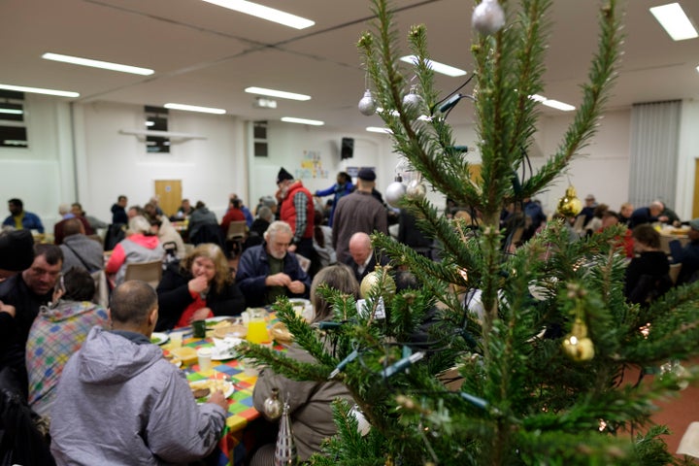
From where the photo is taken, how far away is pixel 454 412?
53 cm

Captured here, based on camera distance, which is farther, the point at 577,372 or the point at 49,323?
the point at 49,323

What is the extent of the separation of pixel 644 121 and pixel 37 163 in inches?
525

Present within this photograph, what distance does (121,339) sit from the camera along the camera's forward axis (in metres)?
1.75

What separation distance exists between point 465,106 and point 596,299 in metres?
9.98

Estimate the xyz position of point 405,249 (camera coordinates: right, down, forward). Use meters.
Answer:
(0.09, 0.03, 0.78)

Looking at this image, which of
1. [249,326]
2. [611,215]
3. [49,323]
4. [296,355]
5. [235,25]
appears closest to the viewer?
[296,355]

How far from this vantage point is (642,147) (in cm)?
1081

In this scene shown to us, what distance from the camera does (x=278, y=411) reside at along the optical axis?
165cm

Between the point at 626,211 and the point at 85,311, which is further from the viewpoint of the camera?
the point at 626,211

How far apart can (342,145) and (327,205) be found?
198 inches

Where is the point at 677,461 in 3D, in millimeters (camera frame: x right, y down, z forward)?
(538, 375, 761)

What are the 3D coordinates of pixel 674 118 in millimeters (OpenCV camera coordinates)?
(7218, -2536, 10297)

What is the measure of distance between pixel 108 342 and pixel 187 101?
912 cm

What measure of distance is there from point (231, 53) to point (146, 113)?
6.22m

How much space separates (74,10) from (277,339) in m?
3.72

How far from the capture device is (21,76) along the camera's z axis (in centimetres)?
712

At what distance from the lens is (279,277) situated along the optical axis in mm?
3799

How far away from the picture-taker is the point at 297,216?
18.0 ft

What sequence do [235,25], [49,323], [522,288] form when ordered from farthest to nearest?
[235,25] > [49,323] > [522,288]

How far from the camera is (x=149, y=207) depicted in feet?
25.0

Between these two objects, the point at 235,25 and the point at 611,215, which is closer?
the point at 235,25

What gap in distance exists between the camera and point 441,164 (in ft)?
2.18
